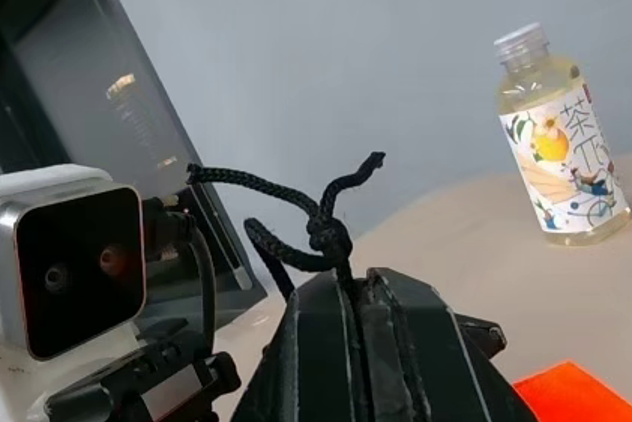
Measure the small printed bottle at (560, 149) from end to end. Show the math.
Physical size ≈ 17.2 cm
Opposite edges: (519, 30), (592, 243)
Size in the image = √((592 − 519)² + (243 − 30)²) = 225 px
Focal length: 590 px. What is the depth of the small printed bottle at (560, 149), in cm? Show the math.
Depth = focal length × physical size ÷ size in the image = 590 × 17.2 ÷ 225 = 45.1 cm
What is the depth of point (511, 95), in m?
0.459
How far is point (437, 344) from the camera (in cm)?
7.0
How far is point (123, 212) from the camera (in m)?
0.167
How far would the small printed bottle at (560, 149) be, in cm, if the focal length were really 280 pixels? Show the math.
Depth = focal length × physical size ÷ size in the image = 280 × 17.2 ÷ 225 = 21.4 cm
